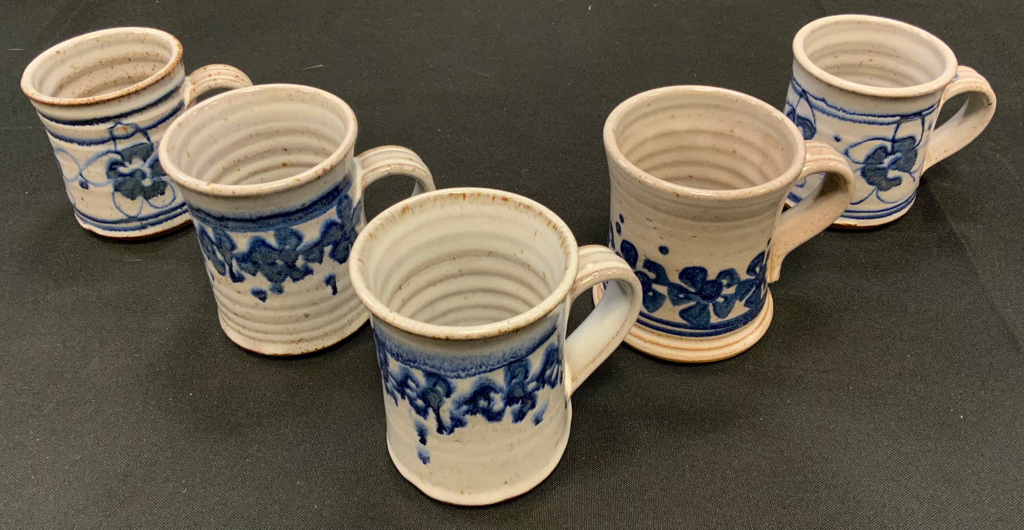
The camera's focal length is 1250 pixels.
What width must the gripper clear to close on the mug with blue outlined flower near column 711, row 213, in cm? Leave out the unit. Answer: 10
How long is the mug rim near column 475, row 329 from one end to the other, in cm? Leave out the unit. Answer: 8
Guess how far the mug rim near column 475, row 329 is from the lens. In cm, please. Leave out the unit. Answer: 45
